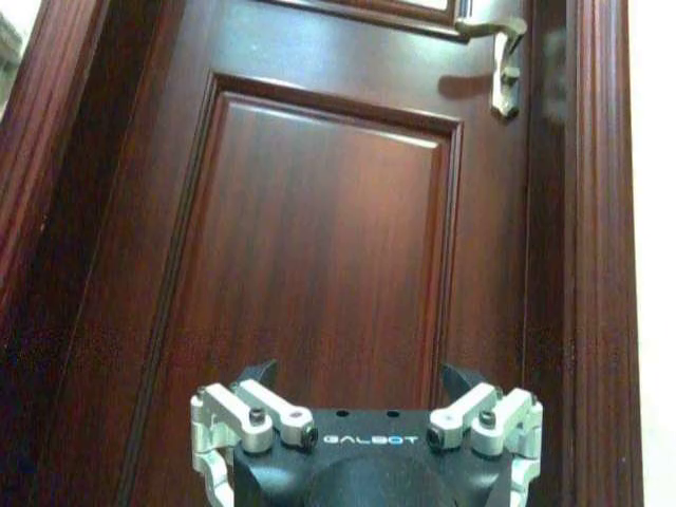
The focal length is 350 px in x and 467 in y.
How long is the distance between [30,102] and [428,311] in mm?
608

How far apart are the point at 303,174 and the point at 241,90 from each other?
6.49 inches

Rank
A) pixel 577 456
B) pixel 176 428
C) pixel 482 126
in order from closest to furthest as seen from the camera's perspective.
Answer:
pixel 577 456, pixel 176 428, pixel 482 126

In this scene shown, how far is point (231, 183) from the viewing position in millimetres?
577

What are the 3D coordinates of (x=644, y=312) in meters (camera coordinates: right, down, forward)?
(0.387, 0.054, 0.442)

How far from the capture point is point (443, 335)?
53.6cm

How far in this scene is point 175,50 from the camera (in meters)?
0.616

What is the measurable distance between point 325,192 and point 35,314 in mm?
424

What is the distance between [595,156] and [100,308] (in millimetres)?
738

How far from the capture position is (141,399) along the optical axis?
0.512 meters

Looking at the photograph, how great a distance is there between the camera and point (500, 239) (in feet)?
1.845

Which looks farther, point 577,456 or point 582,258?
point 582,258

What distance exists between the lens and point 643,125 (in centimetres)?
49.3

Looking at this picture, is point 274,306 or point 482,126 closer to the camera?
point 274,306

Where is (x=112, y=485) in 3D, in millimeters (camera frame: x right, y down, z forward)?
(-334, 247, 490)

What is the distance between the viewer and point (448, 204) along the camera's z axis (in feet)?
1.888

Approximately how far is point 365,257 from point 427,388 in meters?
0.178

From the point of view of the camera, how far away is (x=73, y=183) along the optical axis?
490mm

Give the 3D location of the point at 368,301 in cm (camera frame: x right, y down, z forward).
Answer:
(3.7, 5.3, 54.6)

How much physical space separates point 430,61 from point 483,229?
0.249 meters

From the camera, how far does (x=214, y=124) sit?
0.595 m

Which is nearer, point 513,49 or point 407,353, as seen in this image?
point 407,353

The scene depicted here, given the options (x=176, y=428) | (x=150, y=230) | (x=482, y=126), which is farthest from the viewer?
(x=482, y=126)
